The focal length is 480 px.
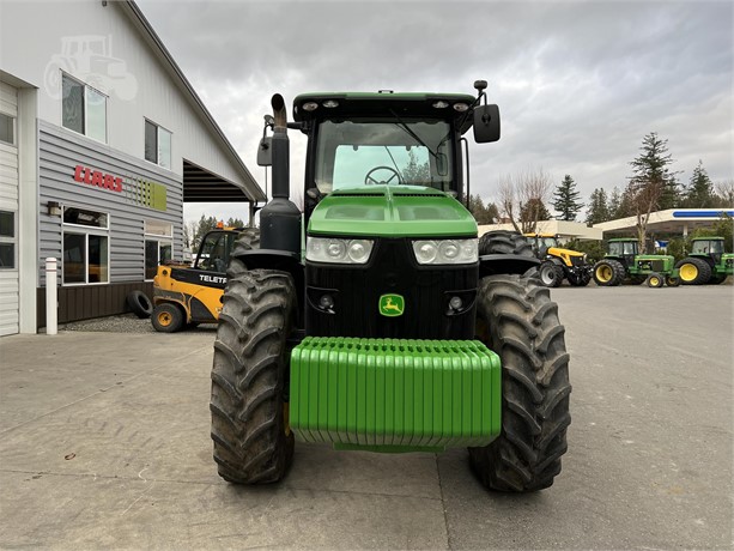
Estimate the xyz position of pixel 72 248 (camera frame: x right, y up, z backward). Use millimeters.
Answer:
(-6137, 562, -10055)

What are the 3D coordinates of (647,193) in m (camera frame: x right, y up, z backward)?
(23.99, 7.02, -41.37)

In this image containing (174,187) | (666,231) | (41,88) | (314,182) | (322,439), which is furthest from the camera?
(666,231)

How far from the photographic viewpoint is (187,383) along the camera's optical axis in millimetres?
5388

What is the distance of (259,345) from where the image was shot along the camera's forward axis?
2603mm

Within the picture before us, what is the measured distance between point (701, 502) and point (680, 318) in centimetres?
1022

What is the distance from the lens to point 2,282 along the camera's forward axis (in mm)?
8633

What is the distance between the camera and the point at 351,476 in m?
3.11

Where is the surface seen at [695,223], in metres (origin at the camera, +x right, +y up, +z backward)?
(30.19, 4.79, -44.47)

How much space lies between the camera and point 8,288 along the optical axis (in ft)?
28.8

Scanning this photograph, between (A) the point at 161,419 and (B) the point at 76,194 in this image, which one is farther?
(B) the point at 76,194

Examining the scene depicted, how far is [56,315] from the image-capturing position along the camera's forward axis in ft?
30.3

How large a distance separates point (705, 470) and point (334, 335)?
275cm

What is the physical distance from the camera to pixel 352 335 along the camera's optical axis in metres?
2.76

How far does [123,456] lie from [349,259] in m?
2.25

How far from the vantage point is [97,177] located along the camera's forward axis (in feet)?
35.1

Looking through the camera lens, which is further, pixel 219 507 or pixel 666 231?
pixel 666 231

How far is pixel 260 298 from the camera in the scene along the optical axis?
2.77 meters

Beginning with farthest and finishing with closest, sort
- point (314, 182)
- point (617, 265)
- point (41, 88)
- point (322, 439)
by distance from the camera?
point (617, 265) > point (41, 88) > point (314, 182) > point (322, 439)

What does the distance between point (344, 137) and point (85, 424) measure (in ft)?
10.4

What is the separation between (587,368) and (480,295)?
168 inches

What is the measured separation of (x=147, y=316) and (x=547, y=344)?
36.6 feet
